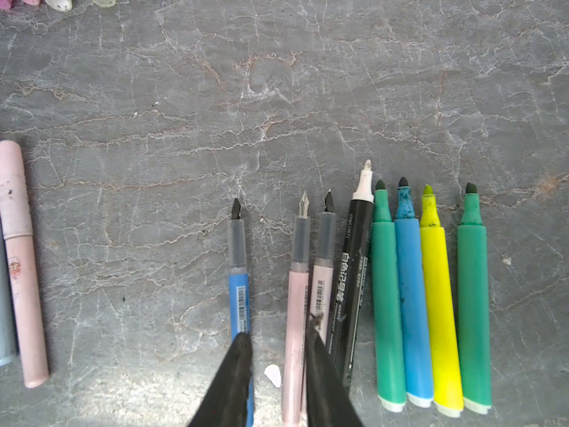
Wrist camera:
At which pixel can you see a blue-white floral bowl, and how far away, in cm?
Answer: not in the image
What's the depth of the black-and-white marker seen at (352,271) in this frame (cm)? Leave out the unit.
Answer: 15.9
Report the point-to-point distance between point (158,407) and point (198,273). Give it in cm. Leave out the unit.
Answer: 7.3
